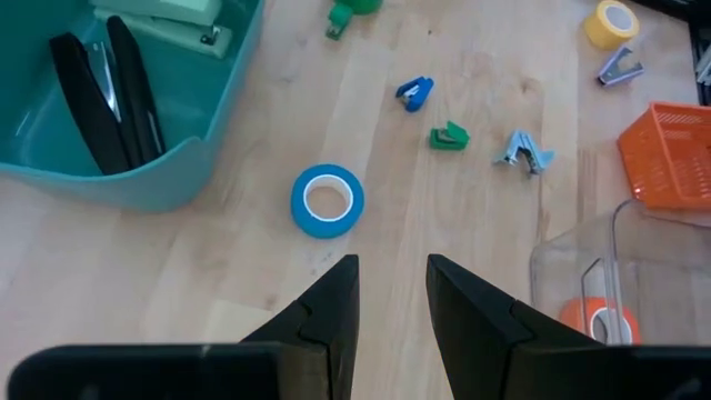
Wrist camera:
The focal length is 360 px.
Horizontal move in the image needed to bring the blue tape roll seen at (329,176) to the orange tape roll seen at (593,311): right.
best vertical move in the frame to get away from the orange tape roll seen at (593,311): up
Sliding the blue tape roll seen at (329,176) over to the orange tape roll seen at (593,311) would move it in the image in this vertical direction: down.
